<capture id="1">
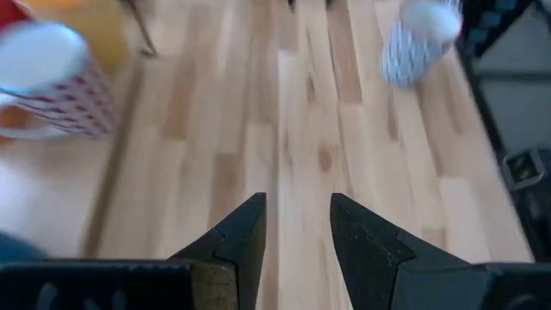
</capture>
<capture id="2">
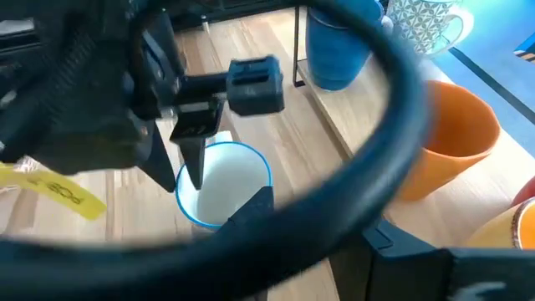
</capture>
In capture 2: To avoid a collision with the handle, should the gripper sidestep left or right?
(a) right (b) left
b
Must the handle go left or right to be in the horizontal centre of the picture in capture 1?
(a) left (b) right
b
